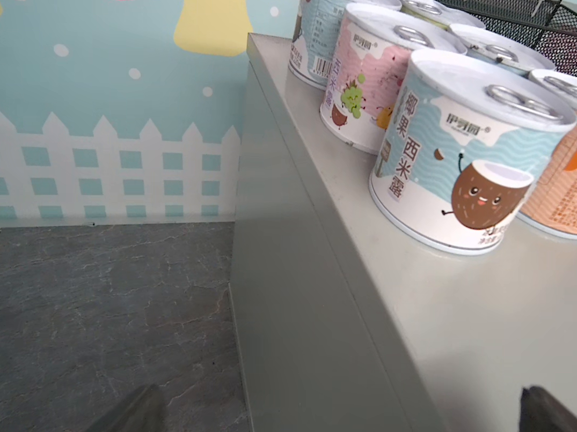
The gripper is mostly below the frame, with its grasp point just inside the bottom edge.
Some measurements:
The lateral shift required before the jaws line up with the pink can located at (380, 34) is 0.024 meters to the right.
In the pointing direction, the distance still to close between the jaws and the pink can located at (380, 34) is 0.139 meters.
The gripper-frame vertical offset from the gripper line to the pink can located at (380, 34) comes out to 0.077 meters up.
